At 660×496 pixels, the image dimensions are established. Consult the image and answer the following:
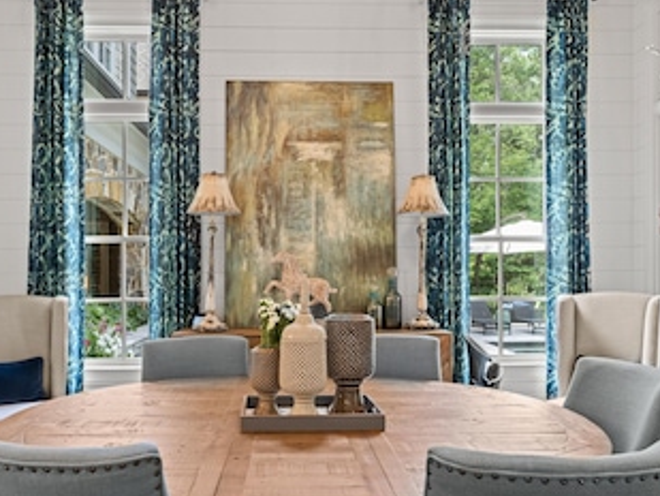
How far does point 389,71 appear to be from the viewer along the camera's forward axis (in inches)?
181

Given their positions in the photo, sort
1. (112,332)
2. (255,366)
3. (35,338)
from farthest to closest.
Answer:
(112,332)
(35,338)
(255,366)

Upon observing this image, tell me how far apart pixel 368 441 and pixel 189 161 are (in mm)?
3086

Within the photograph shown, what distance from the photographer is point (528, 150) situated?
4.86 m

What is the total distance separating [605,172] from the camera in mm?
4684

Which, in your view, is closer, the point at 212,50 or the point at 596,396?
the point at 596,396

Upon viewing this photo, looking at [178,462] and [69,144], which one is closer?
[178,462]

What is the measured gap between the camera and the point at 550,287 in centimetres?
451

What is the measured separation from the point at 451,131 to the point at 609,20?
1.35 metres

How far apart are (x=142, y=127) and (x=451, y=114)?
6.93 ft

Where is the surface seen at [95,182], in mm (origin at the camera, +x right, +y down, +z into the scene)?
(-1633, -444, 4713)

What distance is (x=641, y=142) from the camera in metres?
4.63

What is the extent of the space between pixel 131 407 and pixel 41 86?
9.98 ft

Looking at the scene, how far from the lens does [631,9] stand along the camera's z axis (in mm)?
4743

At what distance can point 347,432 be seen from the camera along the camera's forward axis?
1.78 meters

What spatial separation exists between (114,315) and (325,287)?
295 centimetres

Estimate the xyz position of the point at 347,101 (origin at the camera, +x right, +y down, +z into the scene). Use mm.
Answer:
(105, -949, 4530)

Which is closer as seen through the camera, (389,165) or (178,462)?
(178,462)

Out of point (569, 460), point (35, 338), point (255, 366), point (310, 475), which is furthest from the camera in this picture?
point (35, 338)

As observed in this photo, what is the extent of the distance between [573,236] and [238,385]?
286 cm

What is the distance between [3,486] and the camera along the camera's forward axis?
112cm

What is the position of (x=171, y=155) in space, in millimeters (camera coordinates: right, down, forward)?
(-1019, -589, 4386)

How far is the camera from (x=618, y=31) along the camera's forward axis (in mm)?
4729
